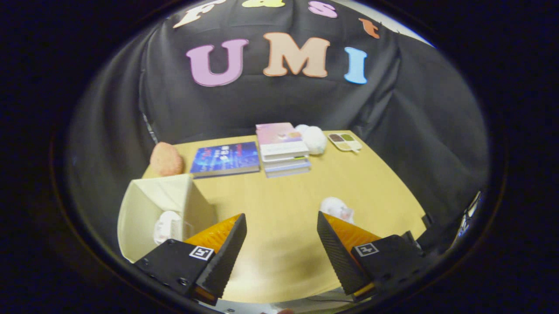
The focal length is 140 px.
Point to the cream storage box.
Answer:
(148,205)

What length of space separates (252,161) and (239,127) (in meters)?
0.375

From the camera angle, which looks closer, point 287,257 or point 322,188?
point 287,257

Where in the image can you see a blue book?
[226,159]

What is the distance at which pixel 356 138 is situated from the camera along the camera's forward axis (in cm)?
73.2

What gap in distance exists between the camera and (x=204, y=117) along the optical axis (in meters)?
0.666

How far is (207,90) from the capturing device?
0.569 meters

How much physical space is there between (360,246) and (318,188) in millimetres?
387

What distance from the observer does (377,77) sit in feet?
2.065

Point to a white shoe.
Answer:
(168, 226)

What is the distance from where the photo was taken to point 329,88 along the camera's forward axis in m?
0.686

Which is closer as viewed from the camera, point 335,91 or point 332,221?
point 332,221

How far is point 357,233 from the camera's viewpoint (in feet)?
0.295

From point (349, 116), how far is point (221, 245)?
0.963 meters

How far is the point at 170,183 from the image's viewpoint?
24.6cm

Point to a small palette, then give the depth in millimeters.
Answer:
[345,141], 672 millimeters

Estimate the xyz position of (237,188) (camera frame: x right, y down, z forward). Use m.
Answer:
(-0.145, 0.096, 0.434)

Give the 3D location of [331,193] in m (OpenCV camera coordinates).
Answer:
(0.154, 0.112, 0.424)

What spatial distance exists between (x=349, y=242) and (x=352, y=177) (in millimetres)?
456

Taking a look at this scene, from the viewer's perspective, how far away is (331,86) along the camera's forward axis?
675 millimetres
